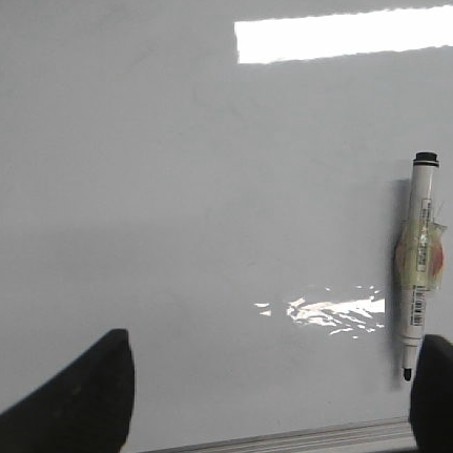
The axial distance from the jaws to the marker at [419, 249] is 18.7 cm.
The side offset from the fingertips to the marker at [419, 249] works out to 9.0 cm right.
